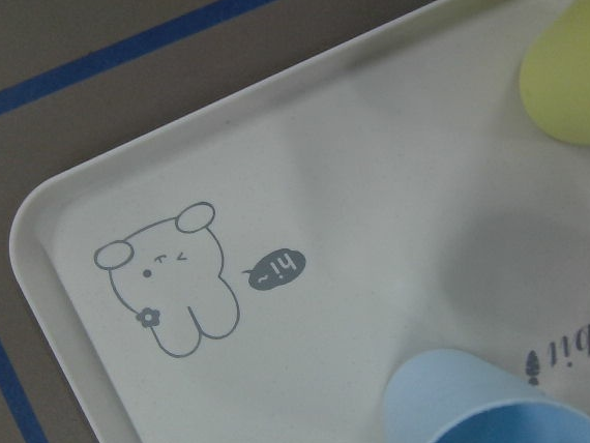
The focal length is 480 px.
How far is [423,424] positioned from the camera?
0.531 ft

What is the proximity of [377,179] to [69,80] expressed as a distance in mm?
148

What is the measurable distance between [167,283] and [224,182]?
0.053 m

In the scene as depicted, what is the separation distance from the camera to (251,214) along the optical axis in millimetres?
223

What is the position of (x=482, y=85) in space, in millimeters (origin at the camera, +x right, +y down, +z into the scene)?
(87, -63, 221)

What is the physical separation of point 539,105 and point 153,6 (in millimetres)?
177

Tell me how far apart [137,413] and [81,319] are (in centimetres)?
5.1

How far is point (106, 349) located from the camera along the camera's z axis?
0.226 metres

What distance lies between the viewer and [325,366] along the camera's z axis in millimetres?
228

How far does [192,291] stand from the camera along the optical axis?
22.5 cm

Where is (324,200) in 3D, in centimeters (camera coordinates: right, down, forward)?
(1.4, -1.0, 22.3)

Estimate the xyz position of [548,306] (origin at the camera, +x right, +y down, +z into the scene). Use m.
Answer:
(0.121, 0.041, 0.227)

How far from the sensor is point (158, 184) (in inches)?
8.72

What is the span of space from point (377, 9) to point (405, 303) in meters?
0.138

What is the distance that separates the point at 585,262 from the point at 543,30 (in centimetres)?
10.9

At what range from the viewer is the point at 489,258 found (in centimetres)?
22.5

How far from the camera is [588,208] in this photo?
0.224m

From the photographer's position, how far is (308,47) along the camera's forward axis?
8.73 inches
